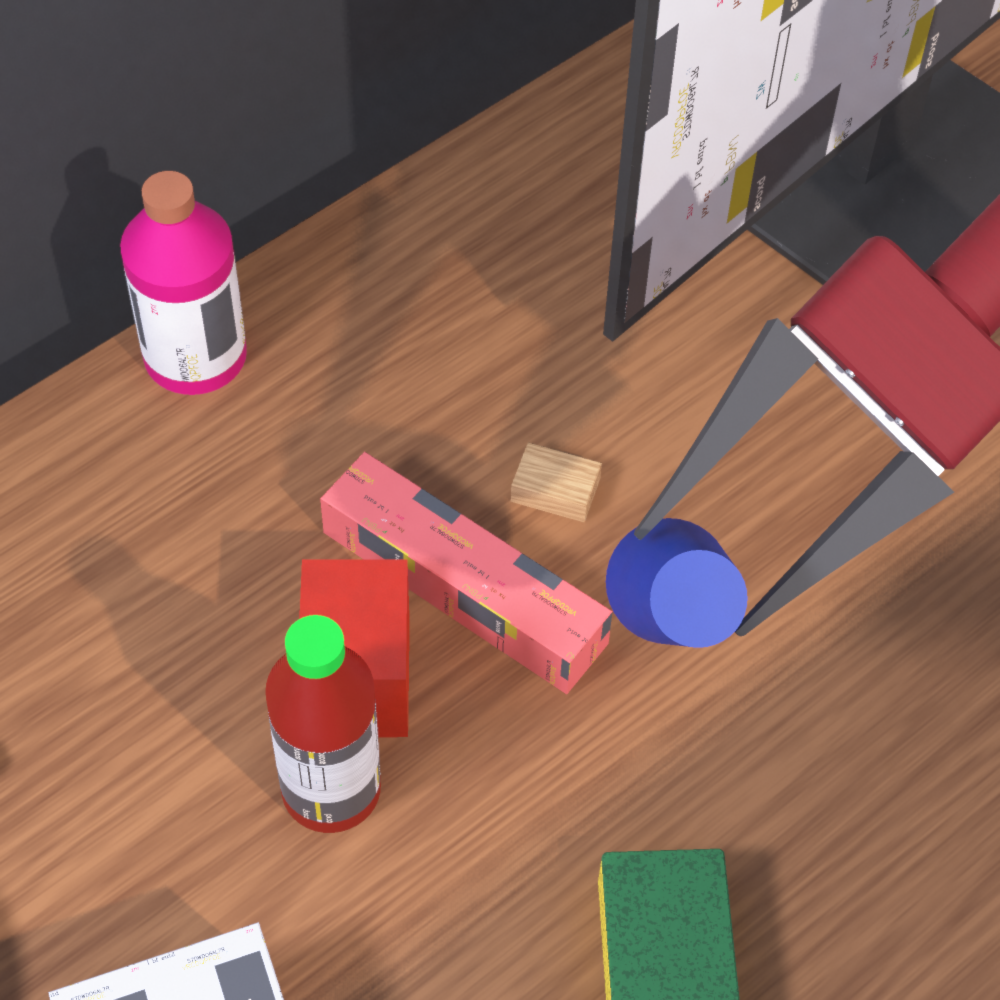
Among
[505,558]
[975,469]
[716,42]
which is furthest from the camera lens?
[975,469]

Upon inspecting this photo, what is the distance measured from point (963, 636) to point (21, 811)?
56.9 cm

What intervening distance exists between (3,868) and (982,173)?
0.803 meters

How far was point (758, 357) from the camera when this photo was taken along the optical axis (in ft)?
3.426

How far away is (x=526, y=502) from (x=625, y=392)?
0.110m

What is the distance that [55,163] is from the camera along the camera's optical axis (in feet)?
4.446

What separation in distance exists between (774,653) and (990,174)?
1.350 ft

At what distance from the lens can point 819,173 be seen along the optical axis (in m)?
1.487

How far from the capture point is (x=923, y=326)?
1040 millimetres

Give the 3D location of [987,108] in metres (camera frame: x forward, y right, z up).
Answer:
(1.522, 0.346, 0.278)

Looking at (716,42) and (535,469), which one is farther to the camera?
(535,469)

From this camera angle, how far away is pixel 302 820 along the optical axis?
4.015 ft

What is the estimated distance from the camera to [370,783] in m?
1.204

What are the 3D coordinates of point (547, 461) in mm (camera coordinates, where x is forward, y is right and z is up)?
(1343, 30, 24)

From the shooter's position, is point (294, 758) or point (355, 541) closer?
point (294, 758)

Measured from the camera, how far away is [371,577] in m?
1.235

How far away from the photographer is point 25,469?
1.357 metres
